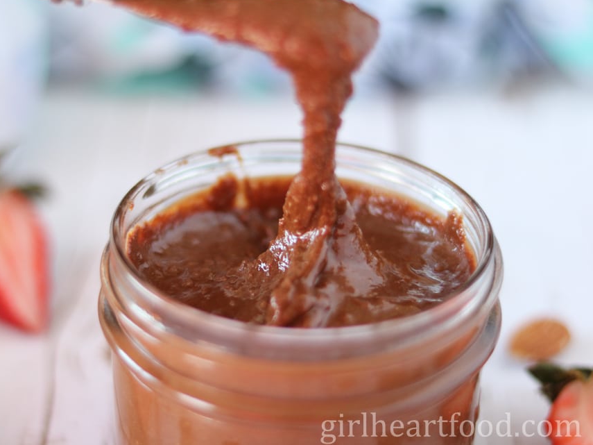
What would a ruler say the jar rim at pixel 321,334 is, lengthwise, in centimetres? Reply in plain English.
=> In the real world, the longest dimension of the jar rim at pixel 321,334 is about 6.7 cm.
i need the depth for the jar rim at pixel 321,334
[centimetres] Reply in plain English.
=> The distance between the lens and the jar rim at pixel 321,334 is 20.9 cm.
